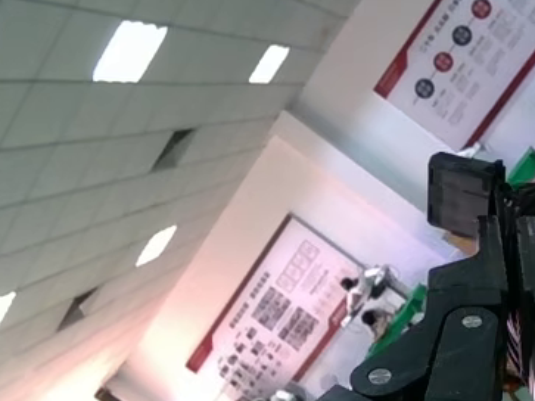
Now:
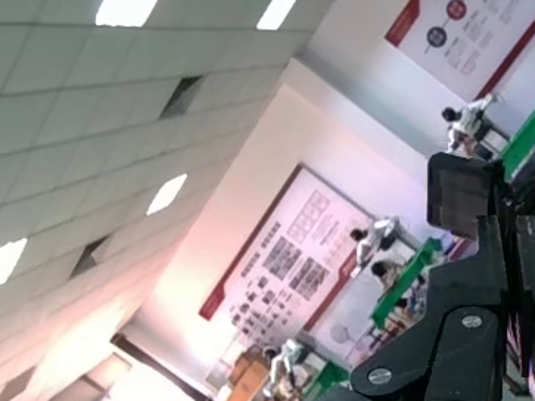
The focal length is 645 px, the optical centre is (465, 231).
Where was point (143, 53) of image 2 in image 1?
[138, 107]
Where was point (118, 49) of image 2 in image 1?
[114, 104]
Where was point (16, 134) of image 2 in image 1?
[11, 188]
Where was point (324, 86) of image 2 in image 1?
[314, 137]
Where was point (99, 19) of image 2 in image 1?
[96, 76]
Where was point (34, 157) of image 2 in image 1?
[27, 210]
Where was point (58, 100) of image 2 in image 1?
[53, 155]
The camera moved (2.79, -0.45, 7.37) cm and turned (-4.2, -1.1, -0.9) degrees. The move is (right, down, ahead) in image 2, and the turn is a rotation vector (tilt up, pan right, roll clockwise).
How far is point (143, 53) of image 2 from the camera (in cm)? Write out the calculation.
In image 1: (138, 107)
Lens distortion: small
With the camera's turn undone = (138, 107) rotated by (4.2, 1.1, 0.9) degrees = (150, 54)
Parallax in x = 150 - 143 = 7 px, too small to triangulate
Depth ≈ 541.7 cm
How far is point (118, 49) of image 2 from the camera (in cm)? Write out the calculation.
In image 1: (114, 104)
Lens distortion: small
With the camera's turn undone = (114, 104) rotated by (4.2, 1.1, 0.9) degrees = (126, 50)
Parallax in x = 126 - 118 = 8 px, too small to triangulate
Depth ≈ 506.3 cm
